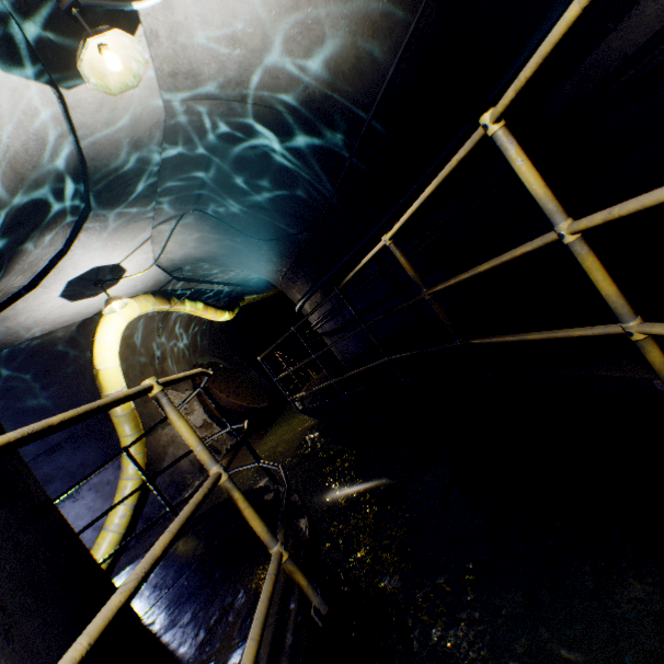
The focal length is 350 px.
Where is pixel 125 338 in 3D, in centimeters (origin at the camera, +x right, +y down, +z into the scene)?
(-473, 15, 812)

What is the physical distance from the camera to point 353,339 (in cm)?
647

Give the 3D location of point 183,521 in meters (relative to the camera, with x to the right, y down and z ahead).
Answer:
(-0.52, 0.66, 1.23)

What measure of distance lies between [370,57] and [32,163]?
10.4 feet

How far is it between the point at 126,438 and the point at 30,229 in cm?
454

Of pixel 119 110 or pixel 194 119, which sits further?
pixel 194 119

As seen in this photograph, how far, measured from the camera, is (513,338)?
79.8 inches

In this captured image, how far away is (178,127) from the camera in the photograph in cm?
407

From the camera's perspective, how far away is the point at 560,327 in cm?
240

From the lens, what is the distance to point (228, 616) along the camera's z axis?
76.2 inches

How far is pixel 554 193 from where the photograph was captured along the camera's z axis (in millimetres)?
2845

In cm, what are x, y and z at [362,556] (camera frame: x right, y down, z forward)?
(29, 213, 331)

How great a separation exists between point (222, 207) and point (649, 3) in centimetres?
506

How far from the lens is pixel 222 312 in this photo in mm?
10212

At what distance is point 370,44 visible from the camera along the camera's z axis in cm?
305

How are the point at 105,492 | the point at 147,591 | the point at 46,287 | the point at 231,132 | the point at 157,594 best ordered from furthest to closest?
the point at 105,492, the point at 46,287, the point at 231,132, the point at 147,591, the point at 157,594

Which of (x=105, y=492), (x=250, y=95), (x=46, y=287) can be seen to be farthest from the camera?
(x=105, y=492)

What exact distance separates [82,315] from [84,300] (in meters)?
0.56

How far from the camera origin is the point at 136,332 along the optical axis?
842cm

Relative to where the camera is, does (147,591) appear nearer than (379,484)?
Yes

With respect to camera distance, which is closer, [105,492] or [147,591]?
[147,591]

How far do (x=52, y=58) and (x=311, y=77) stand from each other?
214 centimetres

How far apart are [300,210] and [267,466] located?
378 cm
